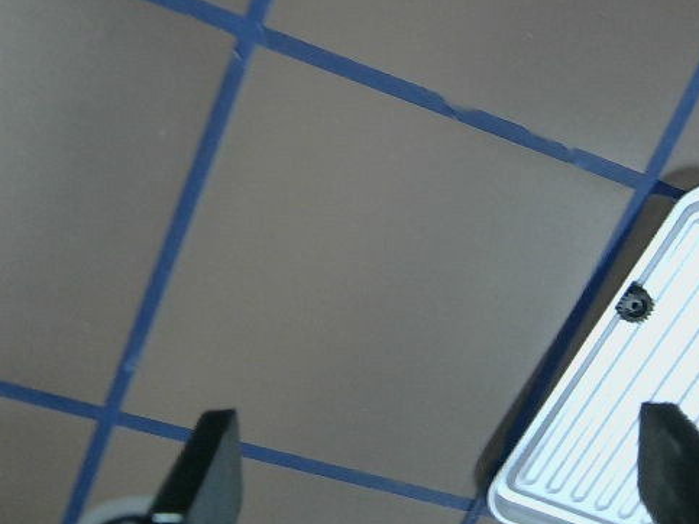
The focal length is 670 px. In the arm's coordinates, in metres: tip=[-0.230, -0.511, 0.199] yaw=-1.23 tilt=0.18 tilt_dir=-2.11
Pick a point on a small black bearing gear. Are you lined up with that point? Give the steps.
Small black bearing gear: pixel (634, 307)
Going straight down, the gripper lands at: (364, 197)
Gap right in the image ≈ 0.155 m
Gap up in the image ≈ -0.075 m
Image right, in the arm's axes = (cos(yaw), sin(yaw)) = (cos(-1.23), sin(-1.23)) = (0.334, -0.942)
Image up, in the arm's axes = (-sin(yaw), cos(yaw)) = (0.942, 0.334)
Move = gap right × image right + gap up × image up = 0.155 × (0.334, -0.942) + (-0.075) × (0.942, 0.334) = (-0.019, -0.171) m
Goal = tip + move = (-0.230, -0.511) + (-0.019, -0.171) = (-0.249, -0.682) m
Distance to move = √((-0.019)² + (-0.171)²) = 0.172 m
Lined up (within 0.02 m)? 0.172 ≥ 0.02, so no
